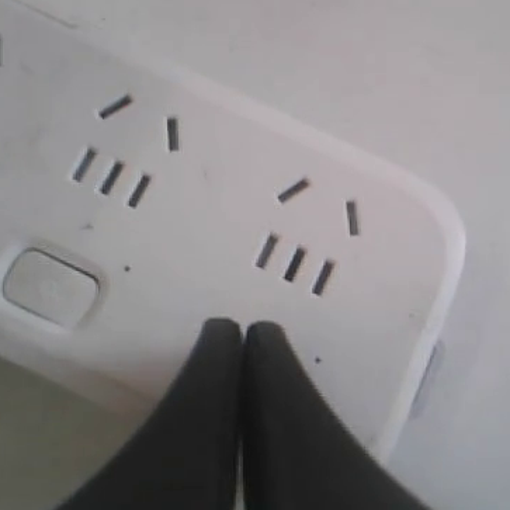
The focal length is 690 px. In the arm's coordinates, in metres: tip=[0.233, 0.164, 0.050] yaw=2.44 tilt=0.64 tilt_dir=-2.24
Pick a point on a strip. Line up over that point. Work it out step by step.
Strip: pixel (139, 190)
Where the gripper would land: (247, 413)
Error right in the picture ≈ -0.023 m
Error up in the picture ≈ 0.042 m
Picture right, in the arm's axes = (cos(yaw), sin(yaw)) = (cos(2.44), sin(2.44)) = (-0.764, 0.645)
Picture up, in the arm's axes = (-sin(yaw), cos(yaw)) = (-0.645, -0.764)
Move = error right × picture right + error up × picture up = -0.023 × (-0.764, 0.645) + 0.042 × (-0.645, -0.764) = (-0.010, -0.047) m
Target = tip + move = (0.233, 0.164) + (-0.010, -0.047) = (0.223, 0.117) m
Distance to move = √((-0.010)² + (-0.047)²) = 0.048 m
Lined up before the move (within 0.02 m)? 0.048 ≥ 0.02, so no
